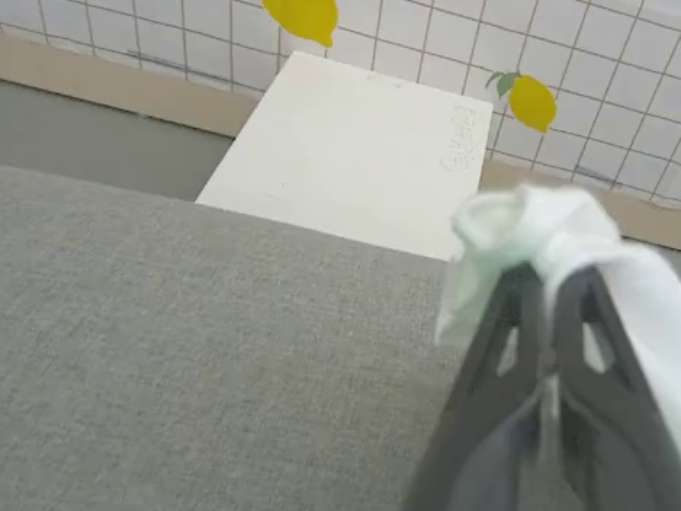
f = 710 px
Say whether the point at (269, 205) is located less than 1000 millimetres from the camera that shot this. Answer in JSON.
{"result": true}
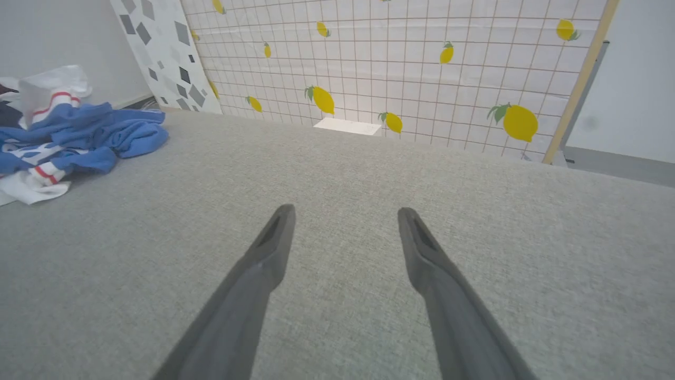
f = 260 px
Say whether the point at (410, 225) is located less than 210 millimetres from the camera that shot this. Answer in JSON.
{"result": true}
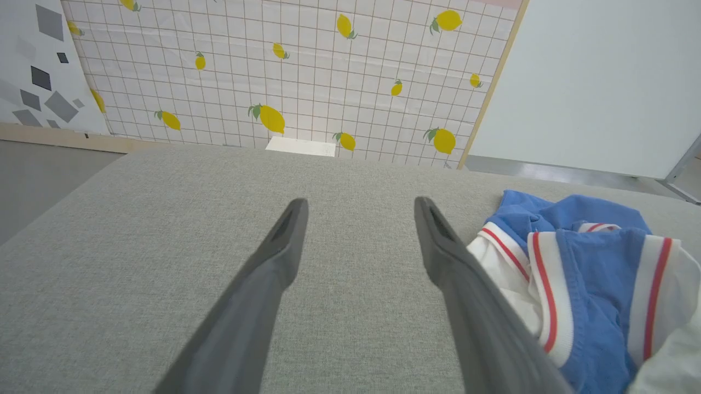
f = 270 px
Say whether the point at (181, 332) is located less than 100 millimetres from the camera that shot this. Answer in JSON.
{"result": false}
